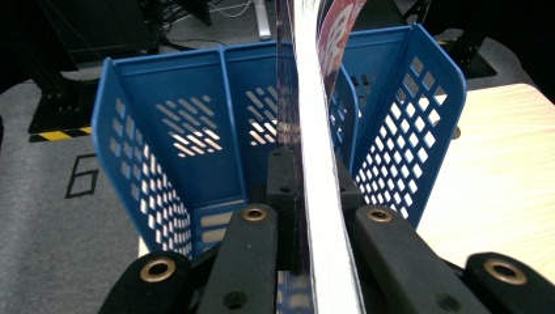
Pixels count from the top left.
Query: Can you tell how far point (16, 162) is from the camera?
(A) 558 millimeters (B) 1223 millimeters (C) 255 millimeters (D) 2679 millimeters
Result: (B) 1223 millimeters
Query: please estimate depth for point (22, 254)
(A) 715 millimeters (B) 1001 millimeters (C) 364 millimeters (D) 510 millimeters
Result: (B) 1001 millimeters
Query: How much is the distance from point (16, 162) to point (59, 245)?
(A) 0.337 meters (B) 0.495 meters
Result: (B) 0.495 meters
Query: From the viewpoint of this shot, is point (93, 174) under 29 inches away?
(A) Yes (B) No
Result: (B) No
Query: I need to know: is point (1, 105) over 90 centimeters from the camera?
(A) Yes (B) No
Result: (A) Yes
